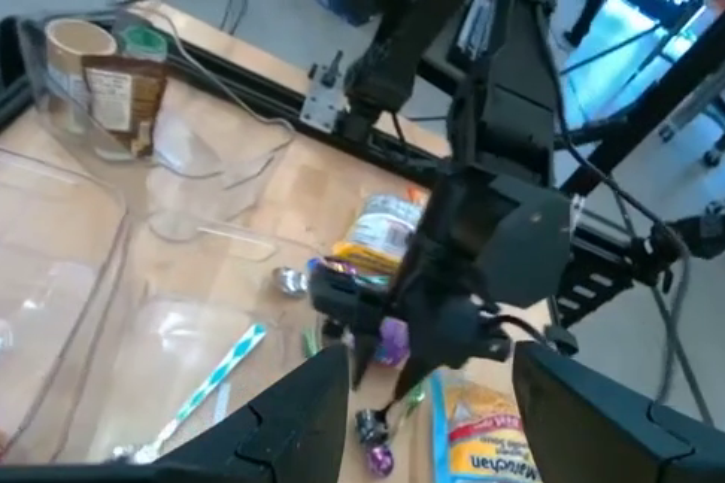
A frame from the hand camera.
<question>Determine the left-right offset of the ramen noodle packet near (479,442) from the fingertips. Answer in a sentence.</question>
<answer>The horizontal offset in the image from the tool tip to the ramen noodle packet near (479,442) is 8.5 cm to the right.</answer>
<question>How far must the jaws travel forward to reach the level of the ramen noodle packet near (479,442)? Answer in a sentence.</question>
<answer>Along the gripper's pointing direction, the ramen noodle packet near (479,442) lies ahead of the fingertips by 29.7 cm.</answer>
<question>If I want the jaws centered on the ramen noodle packet near (479,442) vertically in the wrist view, how far up or down do I go? Answer in a sentence.</question>
<answer>The gripper's vertical error to the ramen noodle packet near (479,442), expressed in its own frame, is 26.6 cm down.</answer>
